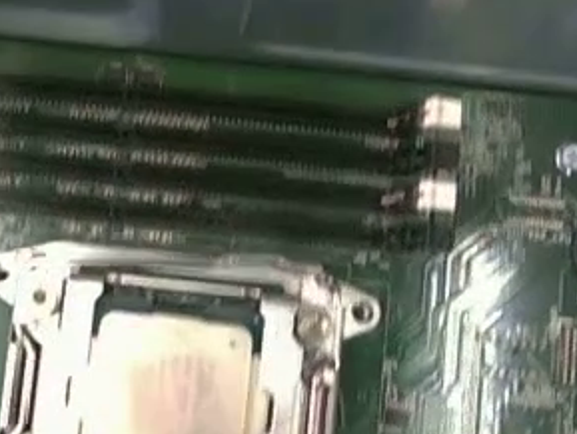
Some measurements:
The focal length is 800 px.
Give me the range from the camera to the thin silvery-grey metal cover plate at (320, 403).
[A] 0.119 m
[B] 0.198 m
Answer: [B]
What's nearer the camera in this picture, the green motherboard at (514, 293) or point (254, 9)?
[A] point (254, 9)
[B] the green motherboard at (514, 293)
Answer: [A]
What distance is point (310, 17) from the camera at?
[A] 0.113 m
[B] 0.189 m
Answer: [B]
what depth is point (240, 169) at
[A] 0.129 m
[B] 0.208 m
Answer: [B]
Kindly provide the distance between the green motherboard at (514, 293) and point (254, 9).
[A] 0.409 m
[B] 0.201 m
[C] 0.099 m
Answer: [C]
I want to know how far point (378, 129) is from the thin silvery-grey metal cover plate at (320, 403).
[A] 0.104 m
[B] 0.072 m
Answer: [B]
